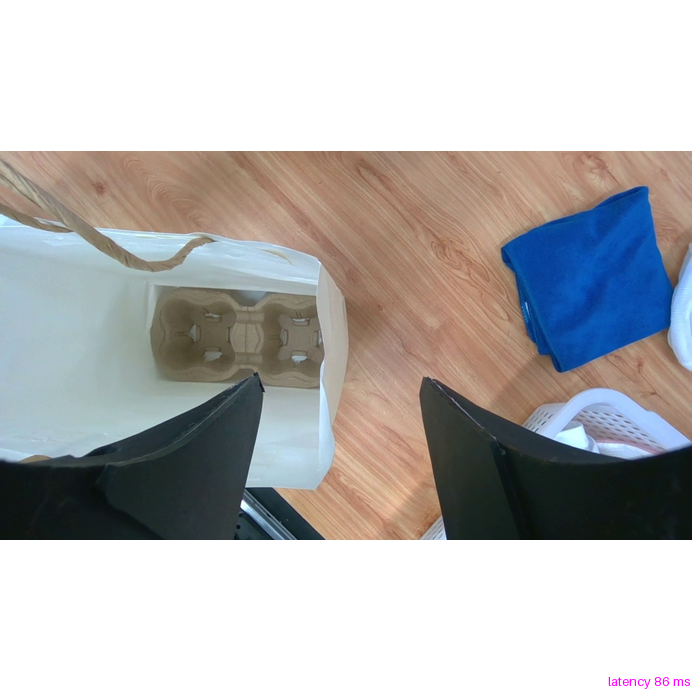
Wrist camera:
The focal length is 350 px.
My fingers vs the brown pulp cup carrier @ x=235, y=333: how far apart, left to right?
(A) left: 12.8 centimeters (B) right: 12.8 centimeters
(A) left: 12.8 centimeters

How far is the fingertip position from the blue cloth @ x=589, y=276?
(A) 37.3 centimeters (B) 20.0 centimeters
(A) 37.3 centimeters

